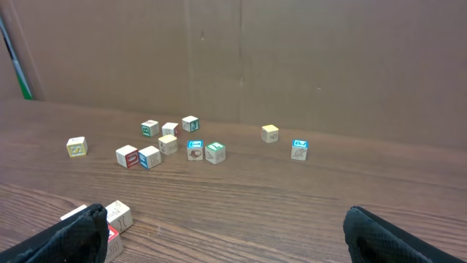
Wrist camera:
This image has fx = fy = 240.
The pale cube at (168, 141) stays put; if you carried the blue-and-white cube at (299, 145) there, would you move it right or left across the image?

left

In this photo, with respect to the whitish cube at (214, 149), does the blue-and-white cube at (299, 145) appear left or right?

right

Which way must the small green-lettered wooden cube at (149, 126) move to be centred horizontally in the photo, right or left?

right

Suppose the fingers open to 2 in. Is the pale cube at (168, 141) narrow enough to slip between them?

Yes

Is the whitish cube at (214, 149) narrow enough for the robot's fingers, which open to 3.2 in?

Yes

